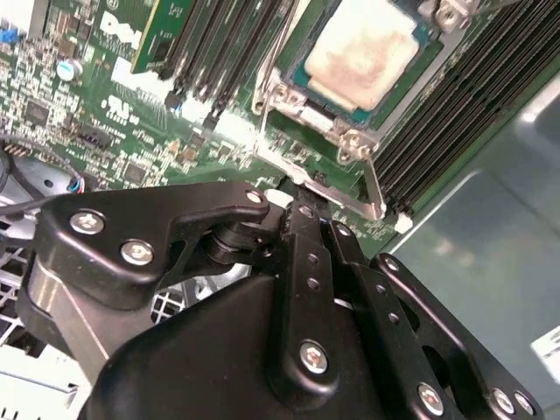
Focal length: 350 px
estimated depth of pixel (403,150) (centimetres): 19.6
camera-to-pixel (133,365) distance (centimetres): 5.2
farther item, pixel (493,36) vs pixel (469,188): pixel (469,188)
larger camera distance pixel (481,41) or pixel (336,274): pixel (481,41)
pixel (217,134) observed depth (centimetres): 19.3
